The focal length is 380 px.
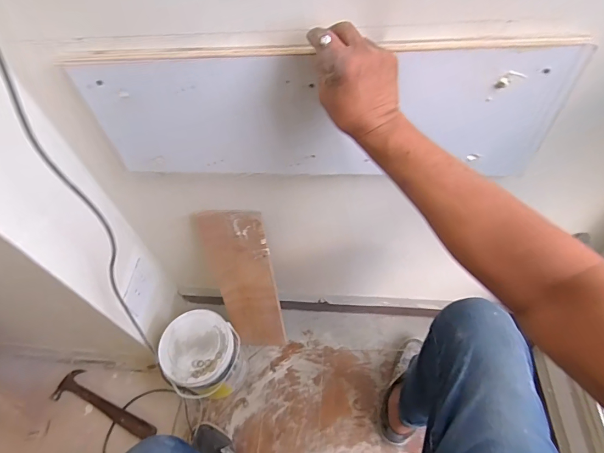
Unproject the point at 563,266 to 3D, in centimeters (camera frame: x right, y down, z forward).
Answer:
(19.9, 3.0, 29.4)

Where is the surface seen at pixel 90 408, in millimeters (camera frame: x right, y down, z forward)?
(-559, 478, 985)

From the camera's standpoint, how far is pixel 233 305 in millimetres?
936

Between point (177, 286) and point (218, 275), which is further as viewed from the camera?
point (177, 286)

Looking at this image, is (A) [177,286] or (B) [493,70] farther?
(A) [177,286]

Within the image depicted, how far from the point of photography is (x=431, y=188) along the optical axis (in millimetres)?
363

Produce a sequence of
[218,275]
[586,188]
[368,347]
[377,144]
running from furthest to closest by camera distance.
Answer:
[368,347] → [218,275] → [586,188] → [377,144]

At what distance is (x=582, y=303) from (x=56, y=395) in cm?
118.4

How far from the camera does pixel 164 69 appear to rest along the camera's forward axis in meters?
0.49

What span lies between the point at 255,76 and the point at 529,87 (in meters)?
0.34

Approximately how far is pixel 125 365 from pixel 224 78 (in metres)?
0.95

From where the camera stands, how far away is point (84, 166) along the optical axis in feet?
2.24

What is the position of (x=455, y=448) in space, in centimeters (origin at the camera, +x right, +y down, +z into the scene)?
(20.0, 29.0, 50.6)

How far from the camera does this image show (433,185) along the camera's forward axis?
14.22 inches

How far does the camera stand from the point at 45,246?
620 mm

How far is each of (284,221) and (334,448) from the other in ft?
1.83

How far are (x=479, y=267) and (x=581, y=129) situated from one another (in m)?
0.54

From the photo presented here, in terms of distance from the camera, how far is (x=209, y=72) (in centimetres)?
48.5

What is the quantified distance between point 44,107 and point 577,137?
0.93 m

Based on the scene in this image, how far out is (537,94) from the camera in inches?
18.69

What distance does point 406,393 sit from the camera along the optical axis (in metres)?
0.80

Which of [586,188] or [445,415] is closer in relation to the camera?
[445,415]

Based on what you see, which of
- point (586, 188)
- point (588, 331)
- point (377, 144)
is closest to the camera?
point (588, 331)
